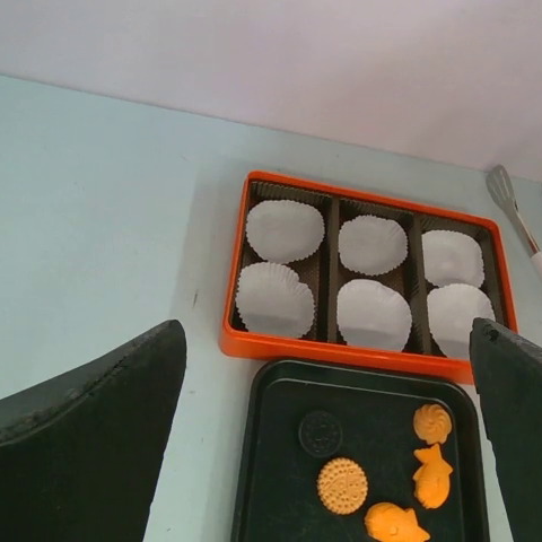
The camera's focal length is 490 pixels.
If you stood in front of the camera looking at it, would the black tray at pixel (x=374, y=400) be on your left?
yes
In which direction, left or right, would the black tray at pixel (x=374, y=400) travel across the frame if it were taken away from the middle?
right
